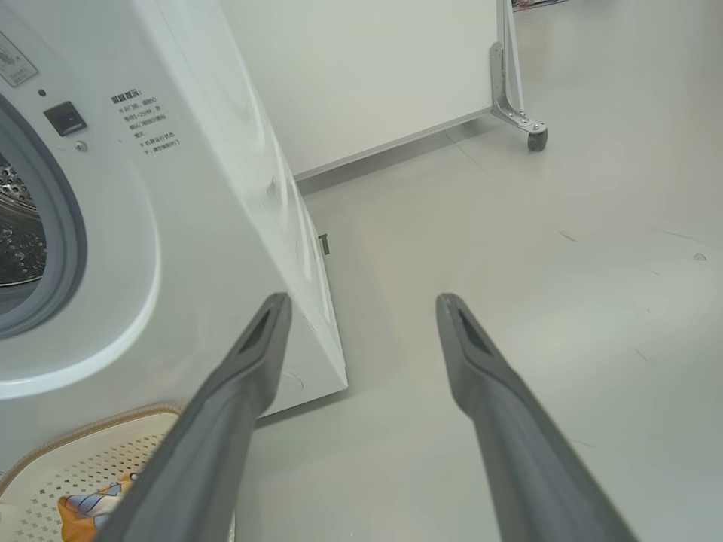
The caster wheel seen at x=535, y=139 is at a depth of ninety-one centimetres.
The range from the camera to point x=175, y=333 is thirty-nine centimetres.
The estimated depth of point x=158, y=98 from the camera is twenty-seven centimetres.
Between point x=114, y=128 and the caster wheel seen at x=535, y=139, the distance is ninety centimetres.
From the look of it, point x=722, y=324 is forty-nine centimetres from the camera.
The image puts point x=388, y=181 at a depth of one hundred one centimetres.
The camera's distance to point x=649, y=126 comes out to eighty-eight centimetres.
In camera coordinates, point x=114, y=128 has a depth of twenty-seven centimetres.
